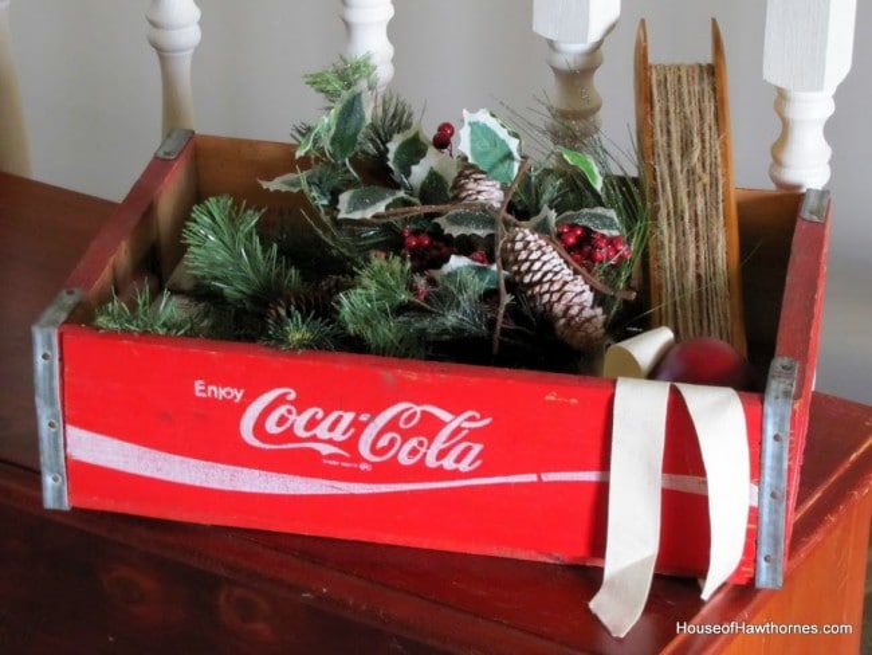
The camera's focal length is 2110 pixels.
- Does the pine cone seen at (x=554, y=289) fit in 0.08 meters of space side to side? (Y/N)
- Y
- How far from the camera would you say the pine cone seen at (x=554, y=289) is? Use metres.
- 1.36 meters
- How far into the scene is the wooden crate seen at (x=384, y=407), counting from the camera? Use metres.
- 1.28 meters
